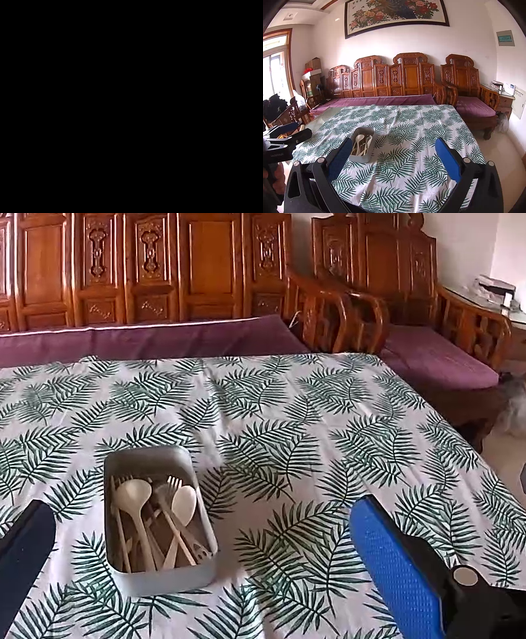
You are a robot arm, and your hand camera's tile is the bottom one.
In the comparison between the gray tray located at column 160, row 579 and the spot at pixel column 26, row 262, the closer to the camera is the gray tray located at column 160, row 579.
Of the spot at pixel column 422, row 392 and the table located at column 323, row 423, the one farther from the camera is the spot at pixel column 422, row 392.
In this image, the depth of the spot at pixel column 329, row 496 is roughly 53.6 cm.
